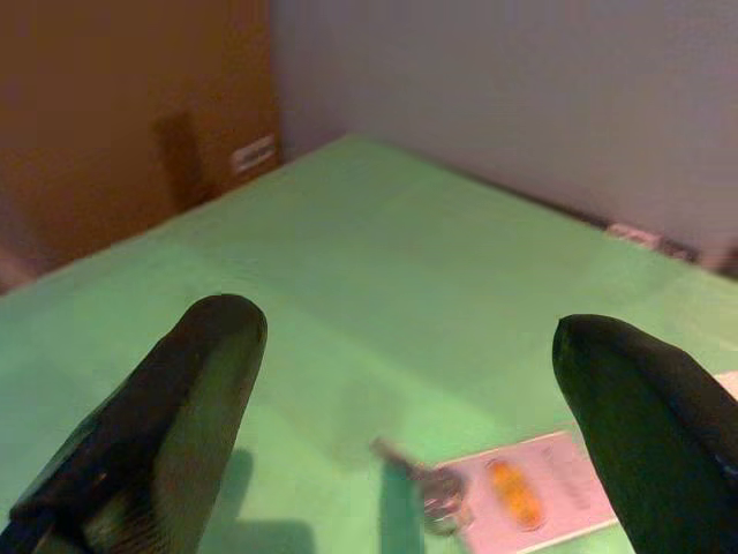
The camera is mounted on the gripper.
Q: Please tell me the depth of the surface at [716, 239] as seen from the camera.
A: Maybe 399 mm.
Q: The surface at [432, 249] vs the surface at [414, 459]: is the first one farther from the camera?
A: yes
Q: how much deeper in the frame is the surface at [77, 266] than the surface at [602, 324]
A: Depth difference is 271 mm.
